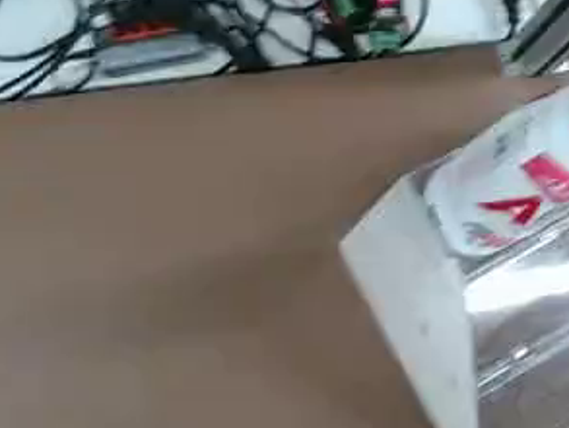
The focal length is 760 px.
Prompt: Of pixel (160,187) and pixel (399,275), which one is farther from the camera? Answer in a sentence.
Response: As for pixel (399,275) and pixel (160,187), the farther away is pixel (160,187).

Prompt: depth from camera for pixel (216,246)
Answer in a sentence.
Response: From the viewpoint of this photo, pixel (216,246) is 26.4 inches away.

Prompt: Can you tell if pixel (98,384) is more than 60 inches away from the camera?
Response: nope

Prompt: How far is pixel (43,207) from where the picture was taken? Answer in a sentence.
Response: The camera sees pixel (43,207) at a depth of 26.1 inches.

